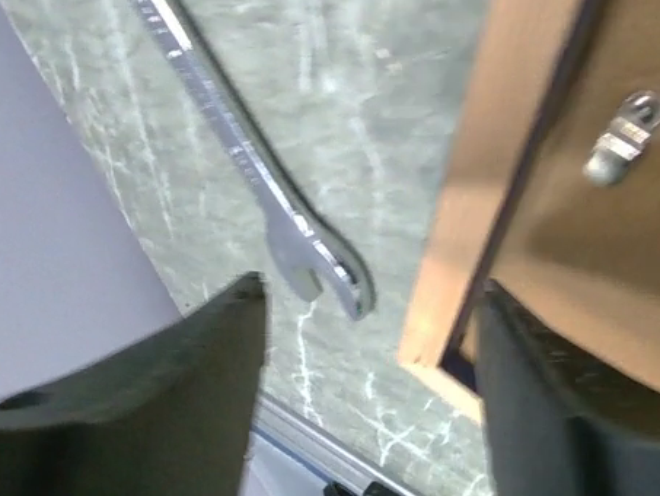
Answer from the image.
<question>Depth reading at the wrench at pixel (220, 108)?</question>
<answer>21.9 centimetres.</answer>
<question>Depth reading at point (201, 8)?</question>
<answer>19.9 centimetres.</answer>
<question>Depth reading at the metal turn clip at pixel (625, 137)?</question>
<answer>12.2 centimetres.</answer>
